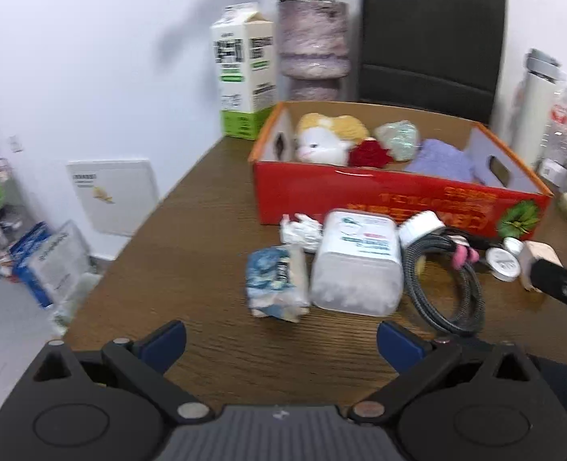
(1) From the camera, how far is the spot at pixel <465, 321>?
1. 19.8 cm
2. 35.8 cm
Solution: 1.
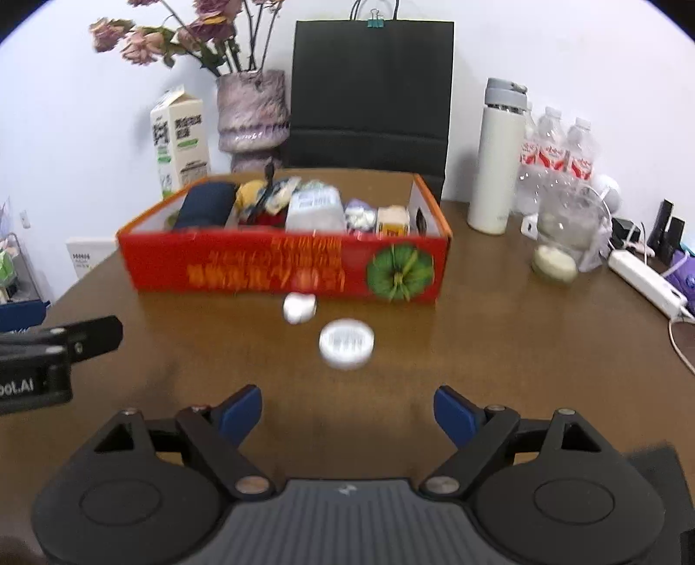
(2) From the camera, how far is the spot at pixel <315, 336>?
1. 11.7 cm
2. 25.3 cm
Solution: 2.
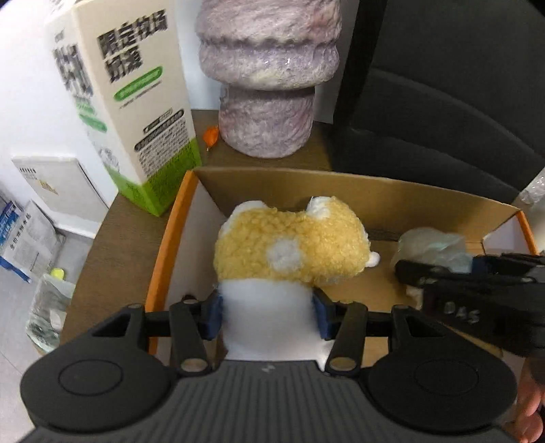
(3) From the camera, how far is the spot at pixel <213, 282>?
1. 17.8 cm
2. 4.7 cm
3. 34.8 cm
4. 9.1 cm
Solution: 1.
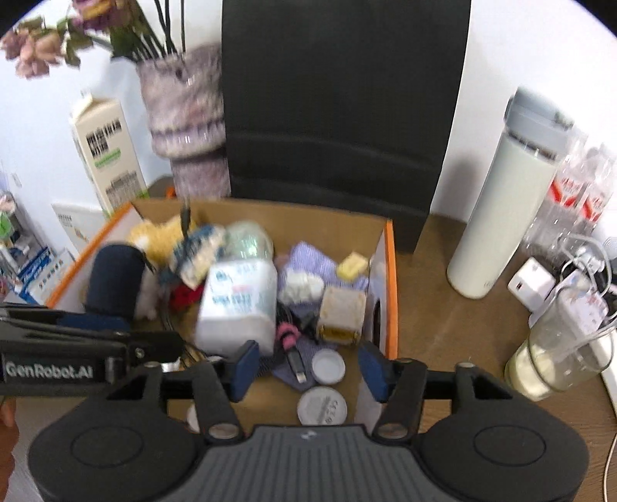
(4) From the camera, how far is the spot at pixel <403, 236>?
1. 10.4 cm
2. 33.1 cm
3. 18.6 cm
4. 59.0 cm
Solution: 2.
